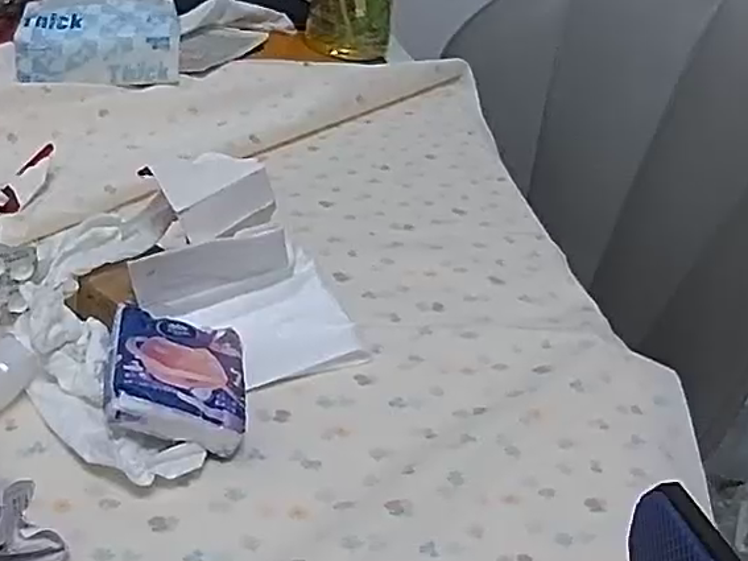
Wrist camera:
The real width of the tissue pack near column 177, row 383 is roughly 5.4cm.
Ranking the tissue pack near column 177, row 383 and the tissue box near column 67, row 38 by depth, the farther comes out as the tissue box.
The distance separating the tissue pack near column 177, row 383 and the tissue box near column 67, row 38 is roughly 40.7cm.
